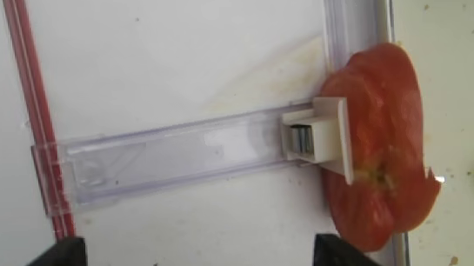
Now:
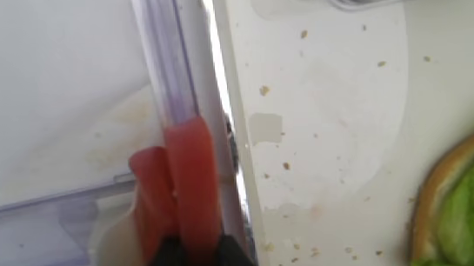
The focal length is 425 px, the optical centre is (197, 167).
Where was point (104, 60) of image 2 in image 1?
[293, 17]
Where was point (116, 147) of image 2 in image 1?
[292, 81]
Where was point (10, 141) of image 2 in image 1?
[221, 71]
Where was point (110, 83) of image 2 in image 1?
[294, 33]
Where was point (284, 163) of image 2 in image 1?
hidden
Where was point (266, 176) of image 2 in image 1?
hidden
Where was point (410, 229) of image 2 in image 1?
out of view
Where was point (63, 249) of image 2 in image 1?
[243, 157]
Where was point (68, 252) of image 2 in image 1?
[247, 161]
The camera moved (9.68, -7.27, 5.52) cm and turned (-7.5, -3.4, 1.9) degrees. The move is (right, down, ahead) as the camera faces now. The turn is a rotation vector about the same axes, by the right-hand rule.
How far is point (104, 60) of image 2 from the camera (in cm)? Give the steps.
Match in image 1: (293, 17)
Lens distortion: small
With the camera's turn undone = (293, 17) rotated by (7.5, 3.4, -1.9) degrees = (320, -56)
Shift in x = 320 − 104 = 216 px
Pixels from centre = 320 − 197 = 123 px
Depth = (focal length × move right − pixels from centre × move ahead) / shift = (425 × 9.68 − 123 × 5.52) / 216 = (4114 − 678.96) / 216 = 3435.04 / 216 = 15.9 cm
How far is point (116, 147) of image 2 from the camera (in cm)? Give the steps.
Match in image 1: (292, 81)
Lens distortion: small
With the camera's turn undone = (292, 81) rotated by (7.5, 3.4, -1.9) degrees = (319, 16)
Shift in x = 319 − 116 = 203 px
Pixels from centre = 319 − 197 = 122 px
Depth = (focal length × move right − pixels from centre × move ahead) / shift = (425 × 9.68 − 122 × 5.52) / 203 = (4114 − 673.44) / 203 = 3440.56 / 203 = 16.9 cm
